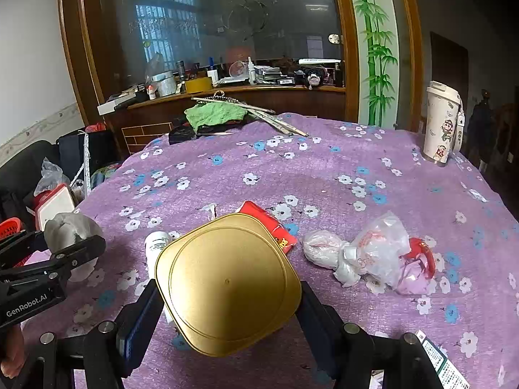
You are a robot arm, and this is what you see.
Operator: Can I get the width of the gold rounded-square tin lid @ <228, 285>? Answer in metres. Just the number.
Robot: 0.061
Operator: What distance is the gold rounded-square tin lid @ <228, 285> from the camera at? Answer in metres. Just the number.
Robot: 0.098
